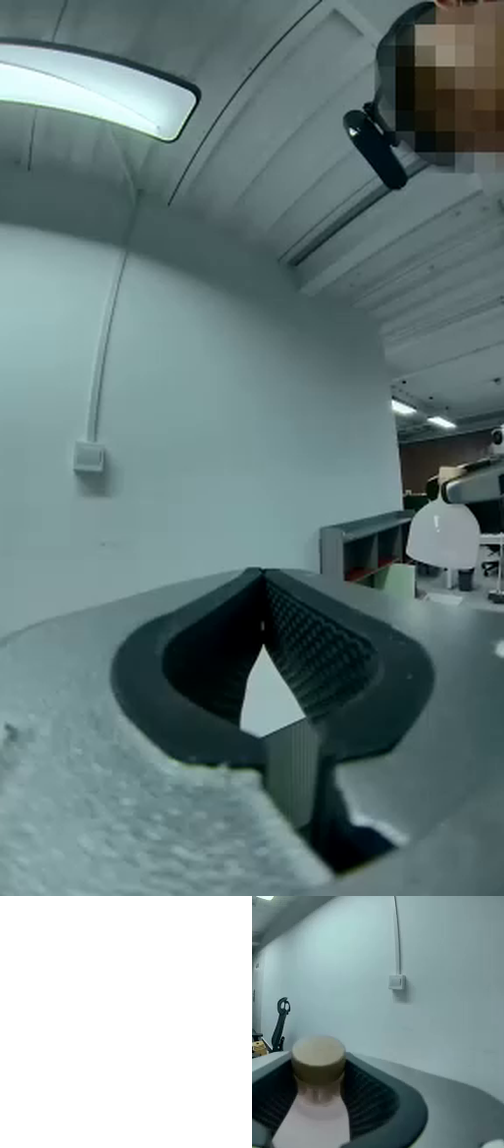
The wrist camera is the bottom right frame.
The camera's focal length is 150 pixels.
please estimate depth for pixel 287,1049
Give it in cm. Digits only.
189.0
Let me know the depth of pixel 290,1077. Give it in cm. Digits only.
9.1
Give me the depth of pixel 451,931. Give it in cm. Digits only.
71.3
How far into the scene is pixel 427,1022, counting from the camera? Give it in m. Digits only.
0.883
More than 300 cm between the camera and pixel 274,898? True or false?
false
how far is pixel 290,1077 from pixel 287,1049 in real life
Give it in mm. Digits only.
2194
